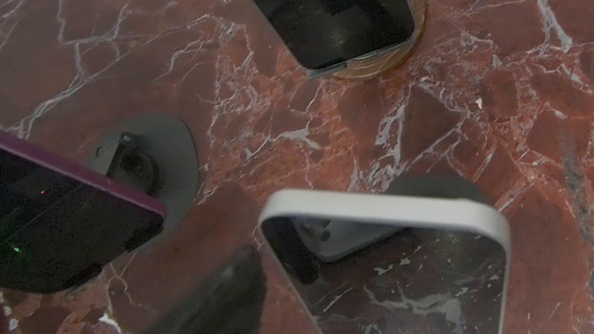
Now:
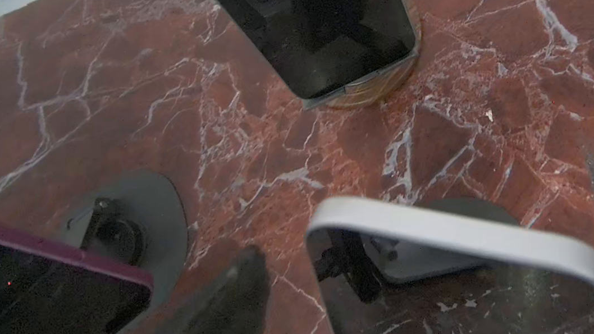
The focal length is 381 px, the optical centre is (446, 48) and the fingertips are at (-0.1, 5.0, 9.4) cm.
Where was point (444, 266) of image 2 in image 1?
[374, 236]
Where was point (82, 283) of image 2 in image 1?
[105, 203]
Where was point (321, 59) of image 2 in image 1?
[321, 34]
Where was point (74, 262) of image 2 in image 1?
[100, 187]
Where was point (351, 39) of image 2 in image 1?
[353, 20]
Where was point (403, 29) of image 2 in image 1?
[403, 16]
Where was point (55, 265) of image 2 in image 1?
[83, 185]
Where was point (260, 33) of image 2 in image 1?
[267, 3]
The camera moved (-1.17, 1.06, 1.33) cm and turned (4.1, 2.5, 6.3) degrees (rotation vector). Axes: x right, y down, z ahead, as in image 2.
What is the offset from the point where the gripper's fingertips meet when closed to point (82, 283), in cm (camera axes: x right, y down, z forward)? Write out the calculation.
In image 1: (105, 203)
Lens distortion: small
Without the rotation = (105, 203) rotated by (-4.1, -2.5, -6.3) degrees = (83, 284)
Parallax in x = 83 - 82 = 1 px, too small to triangulate
Depth by eye ~ 16.3 cm
Right of the camera ~ -15.7 cm
Down from the camera ~ 9.5 cm
From the fingertips = (right, down, depth) - fingertips = (-15.7, 9.5, 16.3) - (-0.1, 5.0, 9.4) = (-15.6, 4.5, 6.9) cm
If I closed now, would that point be between the fingertips? no
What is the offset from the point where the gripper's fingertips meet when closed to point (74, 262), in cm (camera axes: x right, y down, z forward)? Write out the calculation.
In image 1: (100, 187)
Lens distortion: small
Without the rotation = (100, 187) rotated by (-4.1, -2.5, -6.3) degrees = (76, 267)
Parallax in y = 267 - 262 = 5 px, too small to triangulate
Depth by eye ~ 15.8 cm
Right of the camera ~ -15.5 cm
Down from the camera ~ 8.4 cm
From the fingertips = (right, down, depth) - fingertips = (-15.5, 8.4, 15.8) - (-0.1, 5.0, 9.4) = (-15.4, 3.4, 6.4) cm
If I closed now, would that point be between the fingertips? no
